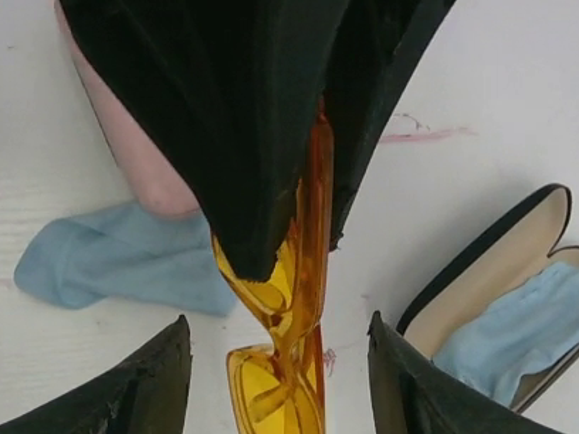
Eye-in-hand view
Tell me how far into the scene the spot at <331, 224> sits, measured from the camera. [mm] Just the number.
148
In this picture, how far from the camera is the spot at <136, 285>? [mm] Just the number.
339
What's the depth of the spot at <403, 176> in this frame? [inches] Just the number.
15.3
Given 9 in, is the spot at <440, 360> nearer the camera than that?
no
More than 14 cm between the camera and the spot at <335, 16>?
no
